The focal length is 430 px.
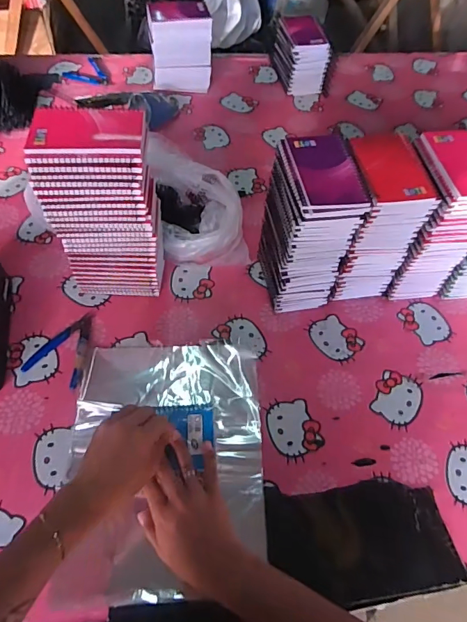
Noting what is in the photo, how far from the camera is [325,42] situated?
0.975 m

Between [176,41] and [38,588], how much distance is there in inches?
40.87

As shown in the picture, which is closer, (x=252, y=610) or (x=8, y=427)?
(x=252, y=610)

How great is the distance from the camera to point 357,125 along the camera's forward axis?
102.2 cm

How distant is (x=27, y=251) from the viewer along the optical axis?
781mm

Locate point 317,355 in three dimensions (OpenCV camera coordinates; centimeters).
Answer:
(13.7, 7.1, 69.0)

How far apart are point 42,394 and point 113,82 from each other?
816 mm

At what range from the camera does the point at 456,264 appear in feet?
2.231

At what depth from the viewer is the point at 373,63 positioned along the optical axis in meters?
1.167

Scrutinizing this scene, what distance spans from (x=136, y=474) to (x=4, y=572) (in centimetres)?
13.4

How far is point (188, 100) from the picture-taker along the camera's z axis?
3.406 feet

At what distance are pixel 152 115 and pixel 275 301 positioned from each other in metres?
0.543

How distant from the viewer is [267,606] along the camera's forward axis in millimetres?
430

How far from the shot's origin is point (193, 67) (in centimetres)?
102.7

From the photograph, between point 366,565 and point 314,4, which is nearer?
point 366,565

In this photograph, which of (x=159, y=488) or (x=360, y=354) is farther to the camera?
(x=360, y=354)

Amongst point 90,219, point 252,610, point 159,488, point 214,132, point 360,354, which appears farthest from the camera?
point 214,132

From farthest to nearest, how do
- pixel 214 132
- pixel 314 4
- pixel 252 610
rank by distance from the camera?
pixel 314 4 → pixel 214 132 → pixel 252 610

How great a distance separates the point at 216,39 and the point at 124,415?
2148 mm

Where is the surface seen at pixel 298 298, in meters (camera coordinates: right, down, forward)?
(0.107, -0.020, 0.699)

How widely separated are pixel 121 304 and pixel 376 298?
446 mm

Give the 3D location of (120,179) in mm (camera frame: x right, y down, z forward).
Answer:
(-139, -162, 523)

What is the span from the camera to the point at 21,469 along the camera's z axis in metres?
0.584
